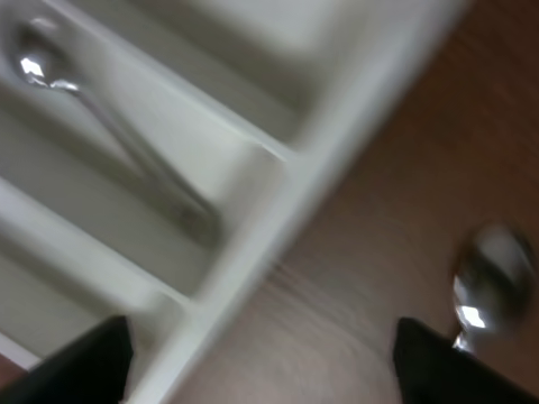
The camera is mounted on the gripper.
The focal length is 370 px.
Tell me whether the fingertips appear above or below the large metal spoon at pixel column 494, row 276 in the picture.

The fingertips appear below the large metal spoon at pixel column 494, row 276 in the picture.

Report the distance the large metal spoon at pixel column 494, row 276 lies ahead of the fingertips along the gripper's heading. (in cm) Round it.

Close to 11cm.

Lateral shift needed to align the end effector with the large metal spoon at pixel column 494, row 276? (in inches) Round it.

Something like 6in right.

